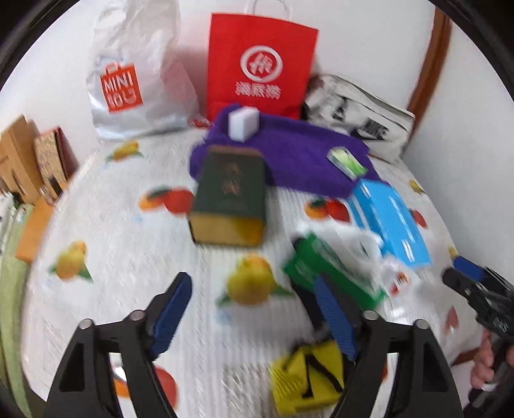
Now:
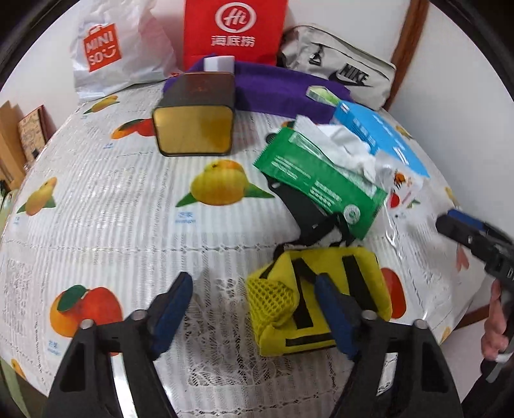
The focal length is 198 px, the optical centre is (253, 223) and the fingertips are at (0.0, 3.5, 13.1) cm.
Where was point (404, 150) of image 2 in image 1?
[413, 241]
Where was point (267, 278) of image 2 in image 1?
[286, 370]
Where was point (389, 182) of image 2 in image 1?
[392, 279]
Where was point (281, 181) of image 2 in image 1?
[302, 284]
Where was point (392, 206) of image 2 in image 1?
[392, 294]
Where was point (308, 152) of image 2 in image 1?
[328, 261]
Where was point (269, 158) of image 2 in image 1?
[294, 263]
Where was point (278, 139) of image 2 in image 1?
[303, 246]
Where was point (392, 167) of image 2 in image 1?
[396, 268]
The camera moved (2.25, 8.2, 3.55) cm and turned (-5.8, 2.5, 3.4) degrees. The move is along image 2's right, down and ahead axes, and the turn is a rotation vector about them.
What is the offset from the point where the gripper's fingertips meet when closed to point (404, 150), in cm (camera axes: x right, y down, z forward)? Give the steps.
Same point in image 1: (413, 241)
Lens distortion: too large to triangulate
Depth: about 18.4 cm
Right of the camera: about 19.2 cm
Down from the camera: about -9.3 cm
Offset = (right, down, depth) - fingertips = (19.2, -9.3, 18.4) - (0.0, 3.5, 13.1) = (19.2, -12.8, 5.3) cm
Between the fingers? no
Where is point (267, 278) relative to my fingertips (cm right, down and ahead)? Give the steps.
Same point in image 1: (286, 370)
Lens distortion: too large to triangulate
Depth: about 12.0 cm
Right of the camera = (x - centre x) * depth / focal length = (267 - 253) * 12.0 / 198 = 0.8 cm
Down from the camera = (y - centre y) * depth / focal length = (278 - 223) * 12.0 / 198 = 3.3 cm
Offset = (right, down, depth) - fingertips = (0.8, 3.3, 12.0) - (0.0, 3.5, 13.1) = (0.8, -0.2, -1.1) cm
Between the fingers? yes
